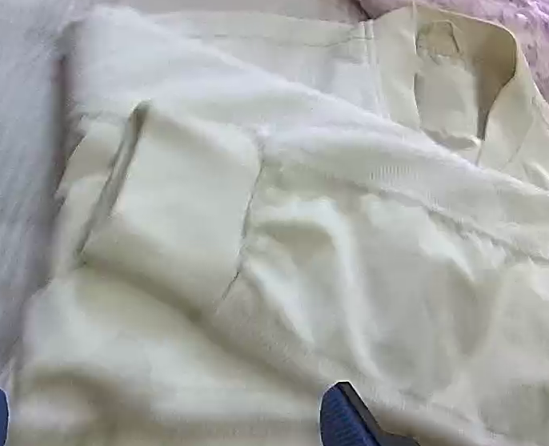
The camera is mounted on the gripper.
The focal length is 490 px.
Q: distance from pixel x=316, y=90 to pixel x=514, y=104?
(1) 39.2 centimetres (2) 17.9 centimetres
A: (2) 17.9 centimetres
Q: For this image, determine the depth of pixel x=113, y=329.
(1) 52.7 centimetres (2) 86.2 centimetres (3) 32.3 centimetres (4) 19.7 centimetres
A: (4) 19.7 centimetres
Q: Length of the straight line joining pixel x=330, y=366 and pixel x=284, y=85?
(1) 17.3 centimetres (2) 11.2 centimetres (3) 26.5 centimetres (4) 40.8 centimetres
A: (1) 17.3 centimetres
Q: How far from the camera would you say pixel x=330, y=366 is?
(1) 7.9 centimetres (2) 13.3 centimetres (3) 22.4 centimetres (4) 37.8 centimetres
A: (3) 22.4 centimetres
